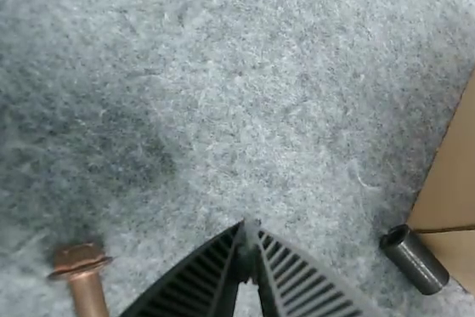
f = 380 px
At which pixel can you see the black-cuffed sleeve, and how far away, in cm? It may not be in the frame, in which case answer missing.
missing
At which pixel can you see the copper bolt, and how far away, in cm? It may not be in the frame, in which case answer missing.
(x=86, y=289), 12.8 centimeters
